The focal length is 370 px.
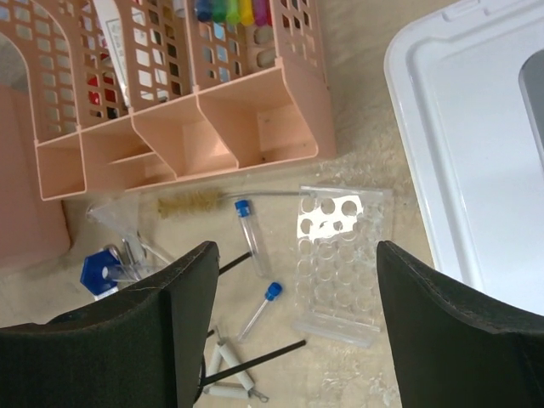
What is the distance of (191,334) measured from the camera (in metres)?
0.114

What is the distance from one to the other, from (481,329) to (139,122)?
13.71 inches

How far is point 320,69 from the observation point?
1.084ft

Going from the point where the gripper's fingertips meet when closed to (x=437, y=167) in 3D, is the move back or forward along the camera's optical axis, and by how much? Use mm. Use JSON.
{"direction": "forward", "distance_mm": 131}

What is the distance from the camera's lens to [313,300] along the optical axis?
0.359 meters

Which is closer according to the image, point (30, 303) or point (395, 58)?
point (395, 58)

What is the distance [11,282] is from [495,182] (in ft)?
2.438

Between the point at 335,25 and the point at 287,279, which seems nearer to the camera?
the point at 335,25

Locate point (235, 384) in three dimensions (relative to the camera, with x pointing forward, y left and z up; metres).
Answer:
(0.413, 0.041, -0.203)

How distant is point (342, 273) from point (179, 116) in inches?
8.51

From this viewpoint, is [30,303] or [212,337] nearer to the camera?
[212,337]

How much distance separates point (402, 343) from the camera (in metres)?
0.110

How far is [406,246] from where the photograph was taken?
311 mm

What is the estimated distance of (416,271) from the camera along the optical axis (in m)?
0.103

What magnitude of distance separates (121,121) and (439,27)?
0.293 meters

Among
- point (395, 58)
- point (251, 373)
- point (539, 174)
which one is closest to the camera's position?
point (539, 174)

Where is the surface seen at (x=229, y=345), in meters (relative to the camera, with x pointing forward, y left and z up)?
(0.418, 0.048, -0.160)

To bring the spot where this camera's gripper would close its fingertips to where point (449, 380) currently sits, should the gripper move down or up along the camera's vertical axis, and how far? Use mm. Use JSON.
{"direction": "down", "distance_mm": 20}

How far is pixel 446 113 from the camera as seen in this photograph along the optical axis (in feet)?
0.907

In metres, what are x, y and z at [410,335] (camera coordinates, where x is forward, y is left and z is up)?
(0.102, -0.040, -0.038)

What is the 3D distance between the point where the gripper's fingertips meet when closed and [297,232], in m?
0.217

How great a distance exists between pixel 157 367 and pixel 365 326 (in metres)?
0.278

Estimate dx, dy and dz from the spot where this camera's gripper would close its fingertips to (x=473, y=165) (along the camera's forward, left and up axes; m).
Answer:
(0.117, -0.142, 0.047)

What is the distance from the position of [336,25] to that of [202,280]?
0.294 metres

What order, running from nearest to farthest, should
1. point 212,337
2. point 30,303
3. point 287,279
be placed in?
point 287,279 < point 212,337 < point 30,303

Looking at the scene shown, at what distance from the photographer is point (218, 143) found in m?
0.382

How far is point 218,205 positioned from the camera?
416 millimetres
